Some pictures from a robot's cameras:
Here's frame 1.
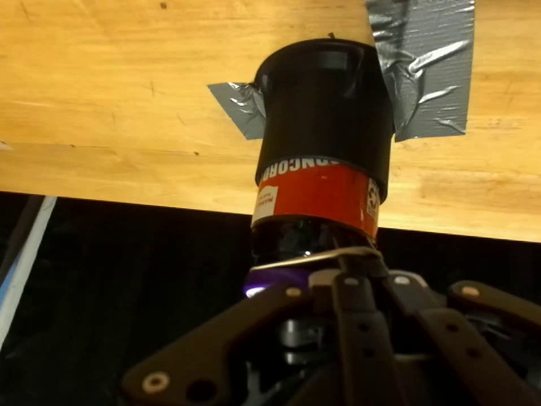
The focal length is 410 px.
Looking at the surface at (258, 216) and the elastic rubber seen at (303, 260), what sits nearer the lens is the elastic rubber seen at (303, 260).
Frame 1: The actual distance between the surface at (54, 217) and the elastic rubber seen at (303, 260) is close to 84.1 centimetres.
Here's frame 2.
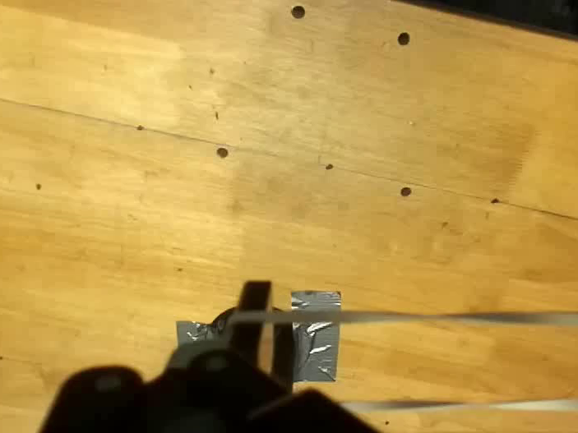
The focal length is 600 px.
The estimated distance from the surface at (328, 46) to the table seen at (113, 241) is 27.1 centimetres.
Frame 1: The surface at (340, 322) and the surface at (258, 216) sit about 13.3 centimetres from each other.
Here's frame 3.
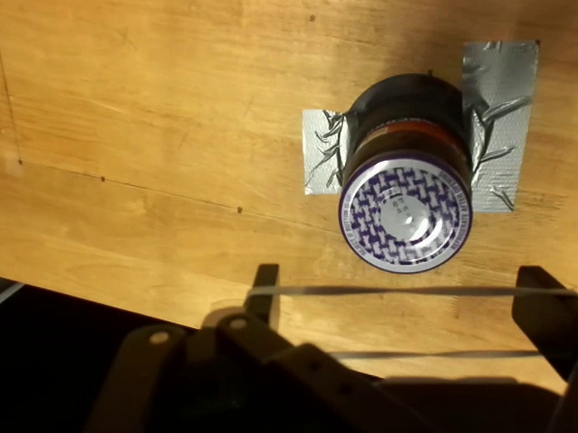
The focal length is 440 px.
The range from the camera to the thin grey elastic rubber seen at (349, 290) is 40.5 centimetres.
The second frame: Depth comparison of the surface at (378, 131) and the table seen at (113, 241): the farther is the table seen at (113, 241).
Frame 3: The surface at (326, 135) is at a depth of 35.2 centimetres.
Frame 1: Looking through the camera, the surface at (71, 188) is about 54.6 centimetres away.
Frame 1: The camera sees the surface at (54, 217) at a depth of 88.9 centimetres.
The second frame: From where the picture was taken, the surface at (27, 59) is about 47.9 centimetres away.
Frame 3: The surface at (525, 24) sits 28.5 centimetres from the camera.
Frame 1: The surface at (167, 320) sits 74.3 centimetres from the camera.
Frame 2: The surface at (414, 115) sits 47.5 centimetres from the camera.
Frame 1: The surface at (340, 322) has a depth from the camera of 9.8 centimetres.
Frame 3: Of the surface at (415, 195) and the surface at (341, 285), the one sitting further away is the surface at (341, 285).
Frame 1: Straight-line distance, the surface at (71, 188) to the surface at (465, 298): 53.4 centimetres.
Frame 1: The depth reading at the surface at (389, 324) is 12.6 centimetres.
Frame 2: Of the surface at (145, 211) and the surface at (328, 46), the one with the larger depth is the surface at (145, 211).
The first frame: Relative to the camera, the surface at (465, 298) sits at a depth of 11.8 centimetres.
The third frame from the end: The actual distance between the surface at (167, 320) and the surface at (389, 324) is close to 67.8 centimetres.
